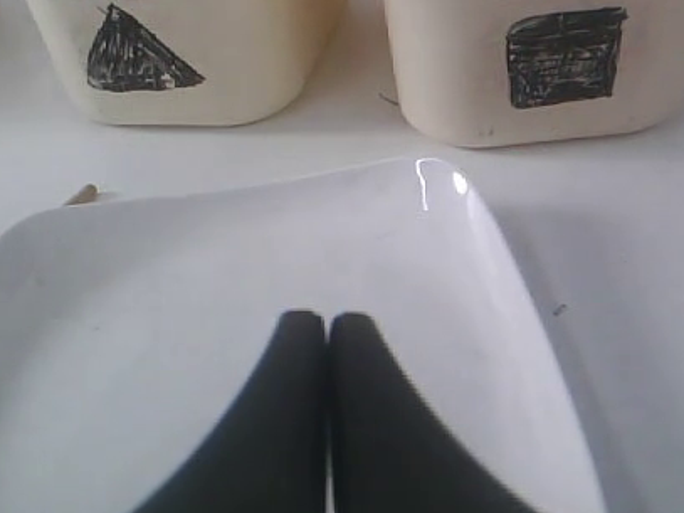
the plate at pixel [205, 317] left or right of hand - left
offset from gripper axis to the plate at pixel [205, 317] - left by 4 centimeters and down by 11 centimeters
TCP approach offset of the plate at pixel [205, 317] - 19 centimeters
